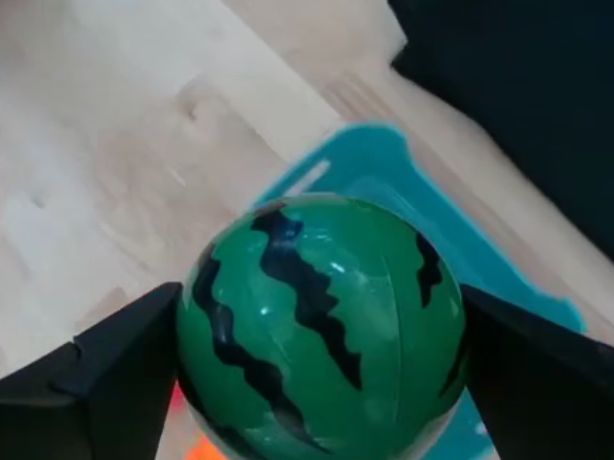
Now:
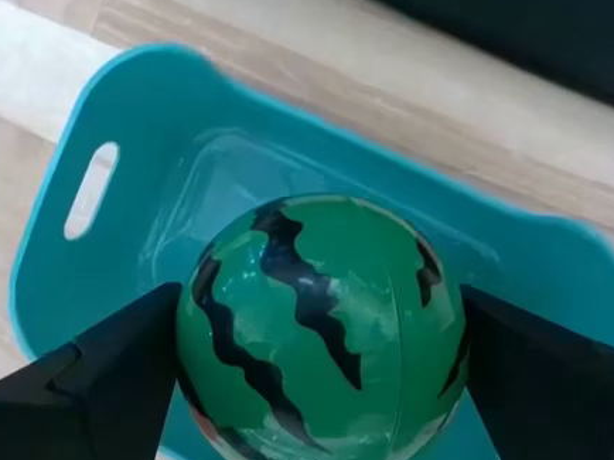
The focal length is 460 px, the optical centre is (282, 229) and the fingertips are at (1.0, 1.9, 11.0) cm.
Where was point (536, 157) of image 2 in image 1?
[560, 276]
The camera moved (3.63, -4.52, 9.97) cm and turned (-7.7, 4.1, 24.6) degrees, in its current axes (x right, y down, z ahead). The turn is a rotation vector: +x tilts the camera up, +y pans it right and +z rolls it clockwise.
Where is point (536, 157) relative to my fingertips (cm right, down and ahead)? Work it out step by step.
Match in image 1: (560, 276)
Lens distortion: small
With the camera's turn undone = (560, 276) rotated by (7.7, -4.1, -24.6) degrees = (502, 105)
Shift in y = 105 - 157 = -52 px
Pixels from centre = 105 - 229 = -124 px
Depth = (focal length × move down - pixels from centre × move ahead) / shift = (460 × (-4.52) - (-124) × 9.97) / (-52) = (-2079.2 - (-1236.28)) / (-52) = -842.92 / (-52) = 16.2 cm
Right of the camera ≈ 9.1 cm
Down from the camera ≈ -2.6 cm
Offset = (right, down, depth) - fingertips = (9.1, -2.6, 16.2) - (1.0, 1.9, 11.0) = (8.1, -4.5, 5.2) cm
Would the fingertips close on that exact spot? no
